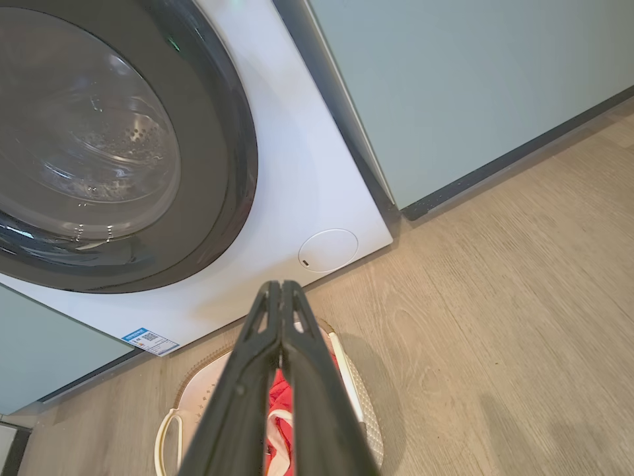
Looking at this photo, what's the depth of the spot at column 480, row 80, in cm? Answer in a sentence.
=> Along the camera's viewing axis, the spot at column 480, row 80 is 47.2 centimeters out.
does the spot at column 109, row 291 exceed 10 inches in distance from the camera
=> yes
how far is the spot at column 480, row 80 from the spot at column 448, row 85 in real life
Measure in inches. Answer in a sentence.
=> In the real scene, the spot at column 448, row 85 and the spot at column 480, row 80 are separated by 1.9 inches, point to point.
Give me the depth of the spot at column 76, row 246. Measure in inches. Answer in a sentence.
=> The spot at column 76, row 246 is at a depth of 18.4 inches.
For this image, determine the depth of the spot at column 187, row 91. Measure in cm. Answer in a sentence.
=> From the viewpoint of this photo, the spot at column 187, row 91 is 34.0 centimeters away.
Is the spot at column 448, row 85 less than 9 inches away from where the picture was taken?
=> no
